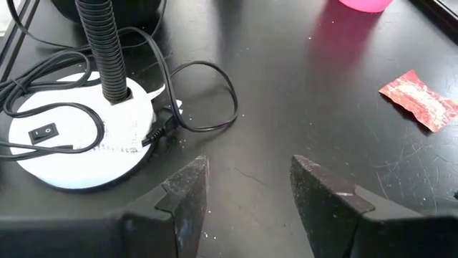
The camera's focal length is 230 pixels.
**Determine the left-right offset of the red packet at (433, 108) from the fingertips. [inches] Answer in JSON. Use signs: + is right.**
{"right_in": 10.5}

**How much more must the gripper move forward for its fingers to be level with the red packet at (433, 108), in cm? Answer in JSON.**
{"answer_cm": 20.7}

